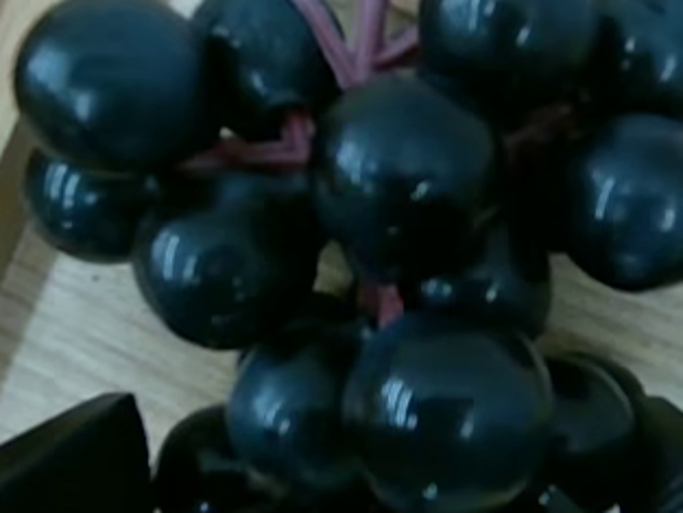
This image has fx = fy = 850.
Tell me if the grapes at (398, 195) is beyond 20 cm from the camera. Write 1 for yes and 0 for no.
0

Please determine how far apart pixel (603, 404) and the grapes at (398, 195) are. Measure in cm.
4.1 cm

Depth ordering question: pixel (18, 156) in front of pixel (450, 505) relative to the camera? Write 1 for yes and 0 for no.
0

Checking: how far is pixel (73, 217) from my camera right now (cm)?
9.6 cm

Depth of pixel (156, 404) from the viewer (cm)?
14.8 cm

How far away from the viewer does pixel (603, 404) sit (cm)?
10.0 cm

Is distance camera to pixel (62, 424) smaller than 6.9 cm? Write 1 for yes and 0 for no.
0

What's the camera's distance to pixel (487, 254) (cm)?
8.9 cm

